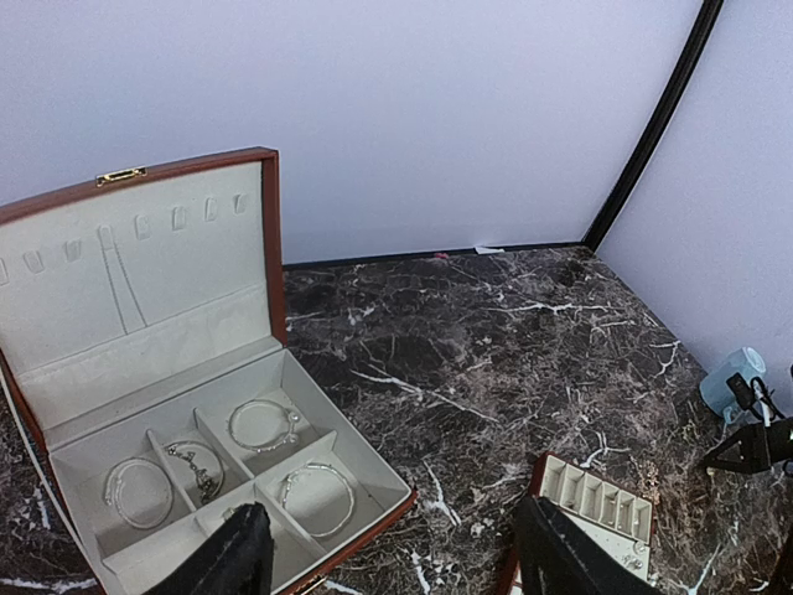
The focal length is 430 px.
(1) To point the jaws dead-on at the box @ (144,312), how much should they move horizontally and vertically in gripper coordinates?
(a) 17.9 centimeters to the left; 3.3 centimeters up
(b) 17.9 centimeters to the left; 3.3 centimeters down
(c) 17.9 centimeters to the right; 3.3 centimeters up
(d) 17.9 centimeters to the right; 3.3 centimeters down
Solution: b
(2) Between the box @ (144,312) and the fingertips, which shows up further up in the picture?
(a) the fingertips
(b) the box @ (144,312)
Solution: b
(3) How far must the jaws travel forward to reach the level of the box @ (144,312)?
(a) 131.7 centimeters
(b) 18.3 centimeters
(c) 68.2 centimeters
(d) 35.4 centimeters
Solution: b
